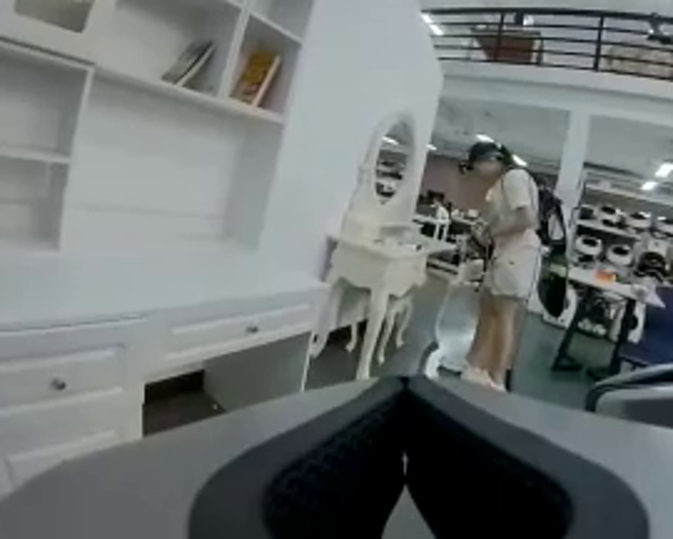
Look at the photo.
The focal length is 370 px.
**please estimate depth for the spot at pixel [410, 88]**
~7.8 ft.

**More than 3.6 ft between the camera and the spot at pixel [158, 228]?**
Yes.

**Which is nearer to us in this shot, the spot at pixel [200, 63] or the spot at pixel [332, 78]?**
The spot at pixel [200, 63].

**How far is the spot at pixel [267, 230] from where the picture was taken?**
~4.9 ft.

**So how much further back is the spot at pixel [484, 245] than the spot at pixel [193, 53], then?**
~3.2 ft.

